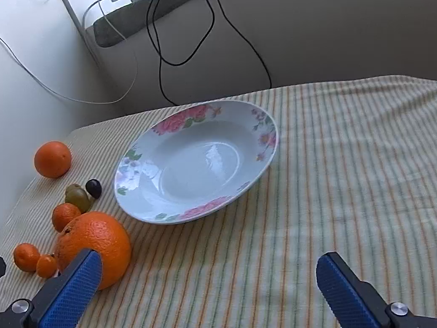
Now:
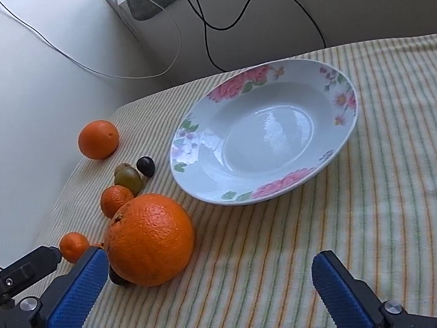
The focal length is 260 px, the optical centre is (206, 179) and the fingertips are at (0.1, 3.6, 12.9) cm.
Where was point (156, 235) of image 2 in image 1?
[99, 245]
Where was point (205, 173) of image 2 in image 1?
[143, 197]
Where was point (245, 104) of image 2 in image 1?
[184, 138]
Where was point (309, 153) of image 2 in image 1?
[232, 184]
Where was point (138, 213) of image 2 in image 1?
[84, 227]
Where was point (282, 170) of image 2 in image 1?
[207, 198]
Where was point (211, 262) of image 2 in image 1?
[144, 272]
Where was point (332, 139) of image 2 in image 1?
[251, 172]
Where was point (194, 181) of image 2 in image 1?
[133, 203]
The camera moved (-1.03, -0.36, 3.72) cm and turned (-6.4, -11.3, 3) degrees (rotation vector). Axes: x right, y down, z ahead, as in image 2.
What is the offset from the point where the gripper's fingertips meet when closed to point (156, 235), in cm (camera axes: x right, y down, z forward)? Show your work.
Match in image 1: (99, 245)
Lens distortion: too large to triangulate
Depth by eye ≈ 17.0 cm
Right of the camera = (x - centre x) * depth / focal length = (156 - 206) * 17.0 / 260 = -3.3 cm
Down from the camera = (y - centre y) * depth / focal length = (235 - 179) * 17.0 / 260 = 3.7 cm
From the fingertips = (right, down, depth) - fingertips = (-3.3, 3.7, 17.0) - (0.1, 3.6, 12.9) = (-3.4, 0.1, 4.1) cm
Between the fingers? no
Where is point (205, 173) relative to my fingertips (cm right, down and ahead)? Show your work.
Match in image 1: (143, 197)
Lens distortion: small
With the camera's turn undone = (143, 197) rotated by (6.4, 11.3, -3) degrees = (196, 170)
Shift in x = 196 - 205 = -9 px, too small to triangulate
Depth by eye ≈ 23.0 cm
Right of the camera = (x - centre x) * depth / focal length = (205 - 206) * 23.0 / 260 = -0.1 cm
Down from the camera = (y - centre y) * depth / focal length = (173 - 179) * 23.0 / 260 = -0.5 cm
From the fingertips = (right, down, depth) - fingertips = (-0.1, -0.5, 23.0) - (0.1, 3.6, 12.9) = (-0.2, -4.1, 10.1) cm
Between the fingers? no
